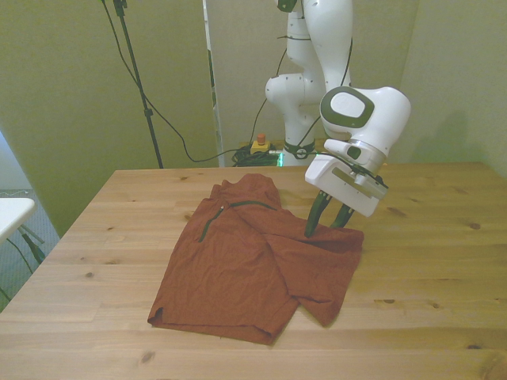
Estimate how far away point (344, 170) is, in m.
0.63
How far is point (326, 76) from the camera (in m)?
0.77
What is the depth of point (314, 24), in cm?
68.9
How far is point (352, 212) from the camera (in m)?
0.68
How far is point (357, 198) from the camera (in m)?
0.66
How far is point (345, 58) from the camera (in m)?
0.74
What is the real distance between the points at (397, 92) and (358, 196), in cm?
22.4
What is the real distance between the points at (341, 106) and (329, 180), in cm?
15.4
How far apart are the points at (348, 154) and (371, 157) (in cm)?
5.2
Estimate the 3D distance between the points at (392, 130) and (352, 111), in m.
0.09
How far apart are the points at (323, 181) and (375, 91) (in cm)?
22.0
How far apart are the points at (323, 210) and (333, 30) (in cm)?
39.8
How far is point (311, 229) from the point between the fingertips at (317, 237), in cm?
3.7
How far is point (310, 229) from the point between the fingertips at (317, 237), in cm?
4.0
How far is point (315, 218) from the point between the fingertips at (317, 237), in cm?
5.4
